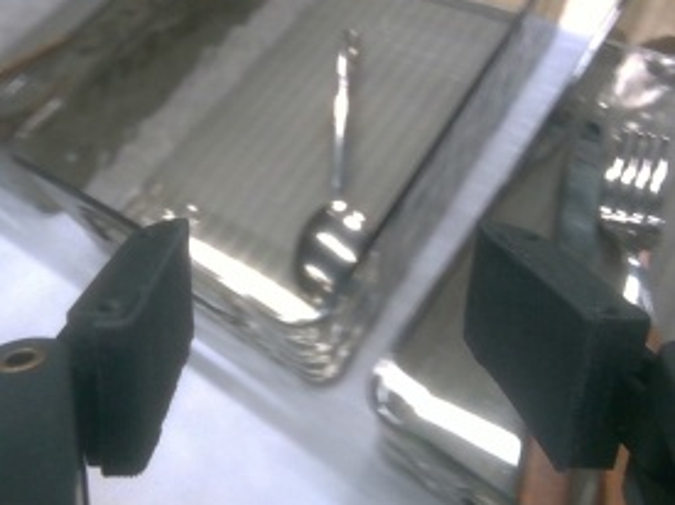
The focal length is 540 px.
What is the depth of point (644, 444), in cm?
6.7
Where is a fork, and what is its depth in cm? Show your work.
Position in the image: (632, 219)
Edge pixels: (599, 216), (662, 220)
Size in pixels = √((662 - 599)² + (220 - 216)²) = 63 px
True size ≈ 2.7 cm
Distance = focal length × true size / size in pixels = 540 × 2.7 / 63 = 23.1 cm
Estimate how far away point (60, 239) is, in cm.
29.0
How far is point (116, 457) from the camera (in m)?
0.07
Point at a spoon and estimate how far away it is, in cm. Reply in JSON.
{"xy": [335, 236], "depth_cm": 26.0}
